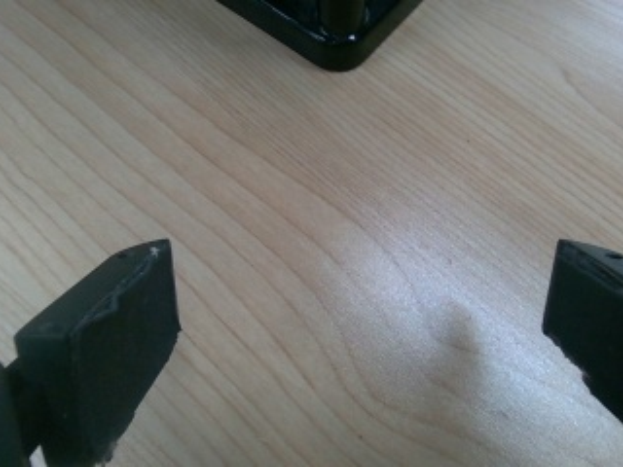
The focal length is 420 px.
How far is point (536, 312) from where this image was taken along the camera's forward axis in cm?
12.5

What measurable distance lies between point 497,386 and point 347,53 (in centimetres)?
11.9

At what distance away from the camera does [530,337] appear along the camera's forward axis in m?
0.123

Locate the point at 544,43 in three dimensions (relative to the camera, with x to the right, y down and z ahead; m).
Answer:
(0.089, -0.072, 0.158)

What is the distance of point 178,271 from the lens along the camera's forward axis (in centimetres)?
13.4

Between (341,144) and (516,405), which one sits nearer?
(516,405)

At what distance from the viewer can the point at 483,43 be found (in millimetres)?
159

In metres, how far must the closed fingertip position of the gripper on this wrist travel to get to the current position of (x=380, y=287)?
0.022

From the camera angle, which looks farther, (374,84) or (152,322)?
(374,84)

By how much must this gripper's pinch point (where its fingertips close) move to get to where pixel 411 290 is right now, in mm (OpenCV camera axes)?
(19, 11, 17)

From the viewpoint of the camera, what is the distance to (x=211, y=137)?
150 mm

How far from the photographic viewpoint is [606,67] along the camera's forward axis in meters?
0.153

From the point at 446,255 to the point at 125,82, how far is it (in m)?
0.132

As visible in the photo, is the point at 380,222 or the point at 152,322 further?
the point at 380,222

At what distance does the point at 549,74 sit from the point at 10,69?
203mm

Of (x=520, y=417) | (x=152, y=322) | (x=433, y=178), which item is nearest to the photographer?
(x=152, y=322)

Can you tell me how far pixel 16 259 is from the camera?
0.137 metres

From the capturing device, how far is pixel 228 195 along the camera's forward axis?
0.466 feet

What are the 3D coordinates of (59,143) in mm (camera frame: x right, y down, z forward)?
(-89, -32, 152)

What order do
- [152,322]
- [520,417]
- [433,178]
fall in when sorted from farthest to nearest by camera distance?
[433,178]
[520,417]
[152,322]

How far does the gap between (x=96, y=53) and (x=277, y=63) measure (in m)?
0.071

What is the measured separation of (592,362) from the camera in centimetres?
7.8

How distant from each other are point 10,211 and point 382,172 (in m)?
0.125

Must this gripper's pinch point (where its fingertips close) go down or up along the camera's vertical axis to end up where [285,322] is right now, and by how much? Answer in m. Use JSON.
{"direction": "down", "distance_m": 0.020}

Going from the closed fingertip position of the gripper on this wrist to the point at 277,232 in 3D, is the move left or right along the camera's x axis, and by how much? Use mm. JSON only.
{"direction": "left", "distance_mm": 23}

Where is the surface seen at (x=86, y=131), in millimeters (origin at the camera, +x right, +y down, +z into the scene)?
(-80, -37, 153)

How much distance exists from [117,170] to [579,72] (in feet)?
0.558
